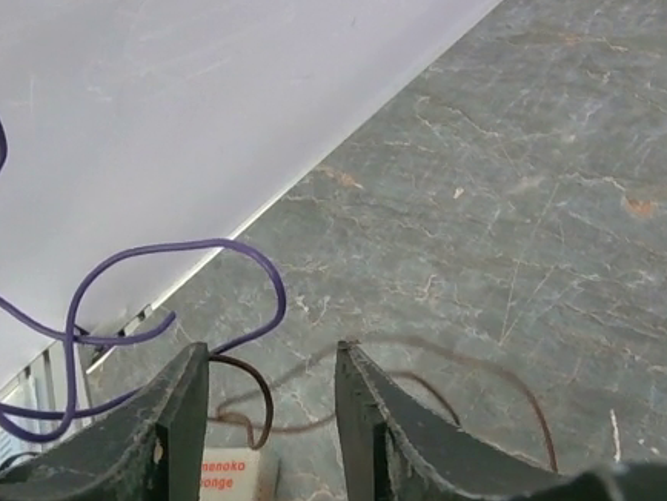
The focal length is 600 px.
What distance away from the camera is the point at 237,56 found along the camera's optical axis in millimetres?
573

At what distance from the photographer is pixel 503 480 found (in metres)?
0.07

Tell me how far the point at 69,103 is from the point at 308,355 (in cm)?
31.1

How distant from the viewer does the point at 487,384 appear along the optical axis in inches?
14.57

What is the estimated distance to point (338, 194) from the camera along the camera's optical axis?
0.54 meters

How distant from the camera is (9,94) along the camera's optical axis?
0.50 m

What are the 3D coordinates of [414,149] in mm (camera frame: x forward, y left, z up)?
(525, -67, 85)

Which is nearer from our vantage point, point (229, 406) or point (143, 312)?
point (229, 406)

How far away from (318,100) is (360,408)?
558 mm

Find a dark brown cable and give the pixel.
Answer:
[269, 398]

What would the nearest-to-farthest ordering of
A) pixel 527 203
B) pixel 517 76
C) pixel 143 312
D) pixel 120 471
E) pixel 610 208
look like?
pixel 120 471 < pixel 610 208 < pixel 527 203 < pixel 517 76 < pixel 143 312

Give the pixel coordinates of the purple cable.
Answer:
(192,245)

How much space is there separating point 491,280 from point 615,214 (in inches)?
3.35

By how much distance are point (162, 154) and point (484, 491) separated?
0.57 m

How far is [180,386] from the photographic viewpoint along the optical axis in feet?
0.36

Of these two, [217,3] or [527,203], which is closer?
[527,203]

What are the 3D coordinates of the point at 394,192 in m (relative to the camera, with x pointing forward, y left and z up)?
(0.508, -0.049, 0.047)

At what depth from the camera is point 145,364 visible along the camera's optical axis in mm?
545

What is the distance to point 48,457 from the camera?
3.06 inches
